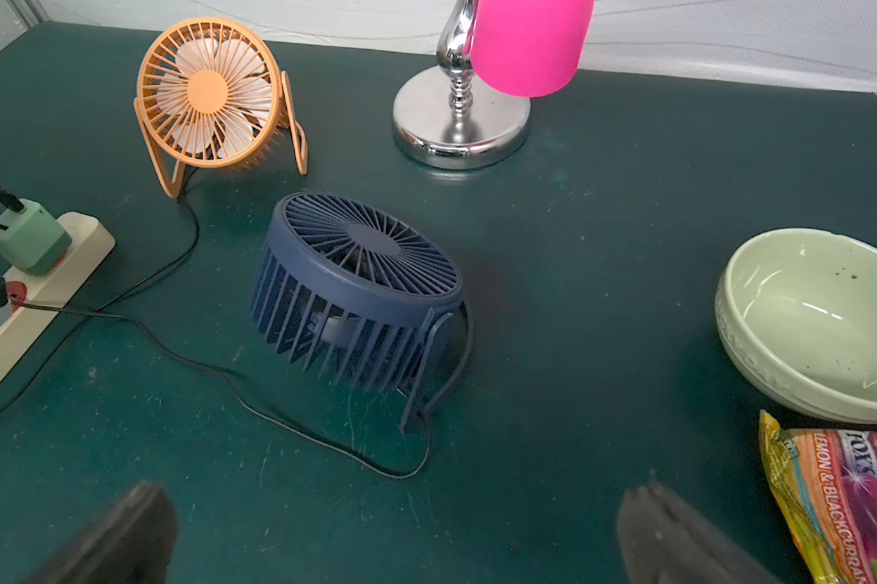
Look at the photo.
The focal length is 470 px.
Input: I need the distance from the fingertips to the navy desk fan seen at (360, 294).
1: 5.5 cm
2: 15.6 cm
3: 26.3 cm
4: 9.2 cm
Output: 2
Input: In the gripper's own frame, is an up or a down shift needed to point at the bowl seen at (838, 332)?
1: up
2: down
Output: 2
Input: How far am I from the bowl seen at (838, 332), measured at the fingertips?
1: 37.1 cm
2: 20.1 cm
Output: 1
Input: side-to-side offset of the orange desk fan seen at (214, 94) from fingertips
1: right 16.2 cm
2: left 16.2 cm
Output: 2
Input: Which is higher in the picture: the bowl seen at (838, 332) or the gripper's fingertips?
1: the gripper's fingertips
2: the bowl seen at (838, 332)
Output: 2
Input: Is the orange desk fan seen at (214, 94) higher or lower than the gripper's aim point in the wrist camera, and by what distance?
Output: Up 1.0 cm.
